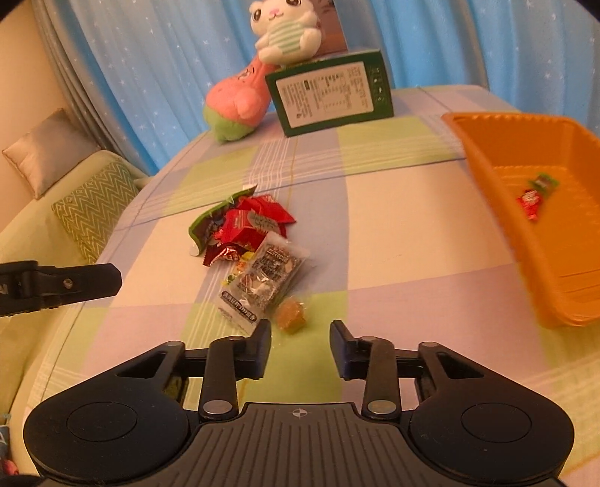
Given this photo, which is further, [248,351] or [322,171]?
[322,171]

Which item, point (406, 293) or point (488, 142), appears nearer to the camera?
point (406, 293)

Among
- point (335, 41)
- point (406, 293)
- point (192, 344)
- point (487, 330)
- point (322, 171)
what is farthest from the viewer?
point (335, 41)

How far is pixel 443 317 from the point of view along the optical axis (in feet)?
0.592

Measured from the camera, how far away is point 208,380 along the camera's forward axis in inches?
2.65

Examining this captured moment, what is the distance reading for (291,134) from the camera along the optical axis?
48.2 centimetres

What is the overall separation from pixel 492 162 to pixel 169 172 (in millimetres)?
618

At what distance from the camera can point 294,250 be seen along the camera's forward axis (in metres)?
0.241

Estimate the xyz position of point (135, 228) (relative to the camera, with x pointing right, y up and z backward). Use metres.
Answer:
(-0.283, 0.053, -0.430)

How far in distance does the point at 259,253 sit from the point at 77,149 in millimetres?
1463

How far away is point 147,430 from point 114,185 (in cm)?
132.6

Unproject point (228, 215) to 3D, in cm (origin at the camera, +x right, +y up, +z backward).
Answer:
(-7.1, 4.5, -27.9)

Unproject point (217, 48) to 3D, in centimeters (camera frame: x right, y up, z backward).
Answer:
(-25.9, 67.6, -68.8)

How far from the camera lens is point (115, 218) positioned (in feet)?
3.410

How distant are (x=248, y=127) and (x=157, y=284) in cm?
39.0

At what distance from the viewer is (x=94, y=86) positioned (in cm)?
92.1

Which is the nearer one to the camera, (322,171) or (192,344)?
(192,344)

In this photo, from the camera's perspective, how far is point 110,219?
1.021 metres

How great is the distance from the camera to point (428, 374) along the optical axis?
0.234 ft

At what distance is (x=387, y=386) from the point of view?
0.212ft

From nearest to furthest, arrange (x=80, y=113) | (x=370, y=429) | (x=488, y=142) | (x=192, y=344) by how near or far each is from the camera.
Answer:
(x=370, y=429) → (x=192, y=344) → (x=488, y=142) → (x=80, y=113)

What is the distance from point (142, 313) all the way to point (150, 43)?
3.611 ft

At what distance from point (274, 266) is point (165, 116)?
1179 millimetres
